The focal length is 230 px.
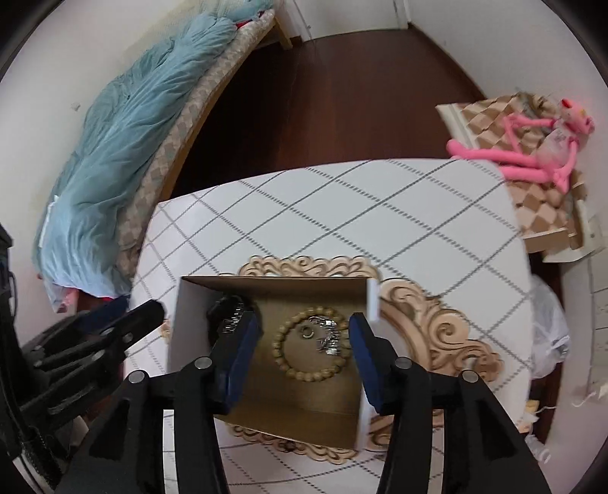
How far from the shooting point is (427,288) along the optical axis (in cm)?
19.6

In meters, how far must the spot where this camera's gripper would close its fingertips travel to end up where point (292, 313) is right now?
0.10

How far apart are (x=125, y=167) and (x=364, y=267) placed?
0.55 metres

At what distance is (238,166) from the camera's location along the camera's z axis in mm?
1010

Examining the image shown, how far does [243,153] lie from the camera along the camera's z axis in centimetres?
103.0

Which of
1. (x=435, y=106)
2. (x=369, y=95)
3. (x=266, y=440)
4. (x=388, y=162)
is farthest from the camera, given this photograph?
(x=369, y=95)

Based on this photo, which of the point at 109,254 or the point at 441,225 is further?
the point at 109,254

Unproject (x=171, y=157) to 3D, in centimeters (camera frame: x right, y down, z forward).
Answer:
(-35.5, -27.5, 52.1)

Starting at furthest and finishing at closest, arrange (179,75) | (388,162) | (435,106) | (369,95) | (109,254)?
(369,95) > (435,106) > (179,75) > (109,254) > (388,162)

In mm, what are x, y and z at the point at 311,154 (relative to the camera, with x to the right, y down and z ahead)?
(38, -420, 887)

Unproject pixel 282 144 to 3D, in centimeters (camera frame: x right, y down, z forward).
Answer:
(-9.1, -51.4, 96.7)

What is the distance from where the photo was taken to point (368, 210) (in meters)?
0.24

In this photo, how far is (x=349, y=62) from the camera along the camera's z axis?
42.40 inches

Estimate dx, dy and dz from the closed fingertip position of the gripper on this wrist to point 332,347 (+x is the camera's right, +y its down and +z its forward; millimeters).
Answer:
(27, 46, 77)

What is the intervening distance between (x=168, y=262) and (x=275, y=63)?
185.1 cm

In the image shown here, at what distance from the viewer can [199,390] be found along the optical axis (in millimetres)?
63

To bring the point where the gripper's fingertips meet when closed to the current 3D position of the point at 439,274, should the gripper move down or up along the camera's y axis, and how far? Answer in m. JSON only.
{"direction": "up", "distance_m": 0.021}

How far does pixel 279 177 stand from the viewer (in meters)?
0.30

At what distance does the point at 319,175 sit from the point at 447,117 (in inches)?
21.51

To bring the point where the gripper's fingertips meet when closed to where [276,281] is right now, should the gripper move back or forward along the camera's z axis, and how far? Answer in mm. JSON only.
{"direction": "forward", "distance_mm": 51}

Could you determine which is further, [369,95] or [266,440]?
[369,95]

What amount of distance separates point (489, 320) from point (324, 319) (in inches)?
6.47

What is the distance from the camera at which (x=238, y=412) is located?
0.559 feet

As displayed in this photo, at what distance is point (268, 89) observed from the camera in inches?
47.39

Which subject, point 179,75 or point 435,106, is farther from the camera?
point 435,106

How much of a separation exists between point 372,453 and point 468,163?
1.098ft

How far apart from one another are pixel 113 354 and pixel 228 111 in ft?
5.17
